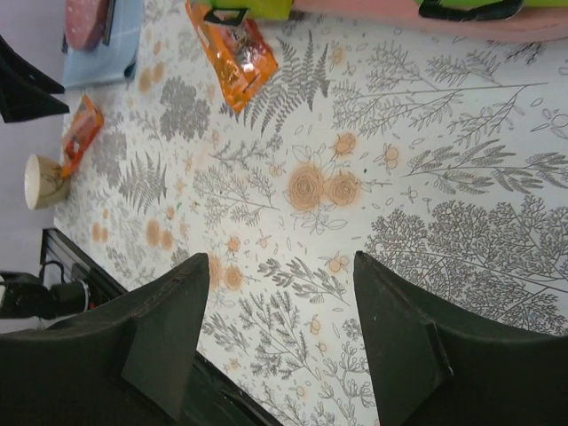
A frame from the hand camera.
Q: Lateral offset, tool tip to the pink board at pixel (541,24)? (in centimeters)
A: My estimate is 14.2 centimeters to the right.
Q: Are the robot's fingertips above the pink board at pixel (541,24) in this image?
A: No.
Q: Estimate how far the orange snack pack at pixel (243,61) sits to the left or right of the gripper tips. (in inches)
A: Best guess: 1.7 inches to the left.
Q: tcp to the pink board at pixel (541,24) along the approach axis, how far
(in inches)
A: About 4.8 inches, forward only.
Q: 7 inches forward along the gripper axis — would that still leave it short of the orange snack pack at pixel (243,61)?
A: yes
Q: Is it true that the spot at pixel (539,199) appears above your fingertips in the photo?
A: Yes.
